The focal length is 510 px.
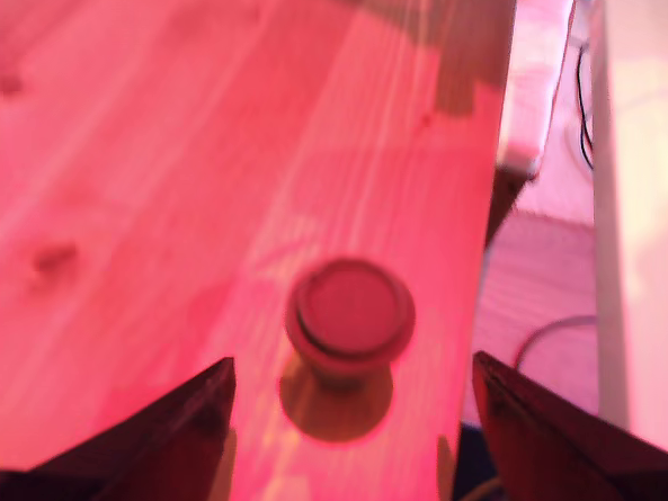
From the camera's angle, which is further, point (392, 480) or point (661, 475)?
point (392, 480)

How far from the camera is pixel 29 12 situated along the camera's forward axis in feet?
0.86

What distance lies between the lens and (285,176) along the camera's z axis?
215 millimetres

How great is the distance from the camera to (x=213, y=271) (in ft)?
0.61

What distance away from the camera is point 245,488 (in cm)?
14.6

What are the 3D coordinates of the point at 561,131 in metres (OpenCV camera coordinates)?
(0.601, -0.316, 1.358)

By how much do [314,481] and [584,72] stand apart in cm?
166.6

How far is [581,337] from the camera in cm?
101.2

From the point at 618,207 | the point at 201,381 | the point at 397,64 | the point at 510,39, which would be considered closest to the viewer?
the point at 201,381

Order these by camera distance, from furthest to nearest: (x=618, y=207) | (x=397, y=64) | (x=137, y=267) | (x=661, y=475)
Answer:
(x=397, y=64)
(x=618, y=207)
(x=137, y=267)
(x=661, y=475)

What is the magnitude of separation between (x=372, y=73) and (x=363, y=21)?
44 mm

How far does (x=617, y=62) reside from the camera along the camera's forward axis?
0.27 meters

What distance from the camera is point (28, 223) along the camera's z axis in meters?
0.19

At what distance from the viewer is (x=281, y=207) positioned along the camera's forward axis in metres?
0.20

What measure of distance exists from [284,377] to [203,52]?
0.17 metres

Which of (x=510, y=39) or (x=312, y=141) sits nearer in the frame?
(x=312, y=141)

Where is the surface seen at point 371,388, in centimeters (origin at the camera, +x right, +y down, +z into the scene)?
(1.2, 4.5, 16.6)

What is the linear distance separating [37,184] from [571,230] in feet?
3.84

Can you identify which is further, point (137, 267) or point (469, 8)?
point (469, 8)

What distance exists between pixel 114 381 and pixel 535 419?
127 millimetres

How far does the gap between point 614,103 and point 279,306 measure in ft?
0.63

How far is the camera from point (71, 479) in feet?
0.22

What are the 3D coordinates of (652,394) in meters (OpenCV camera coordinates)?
(0.103, 0.047, 0.164)
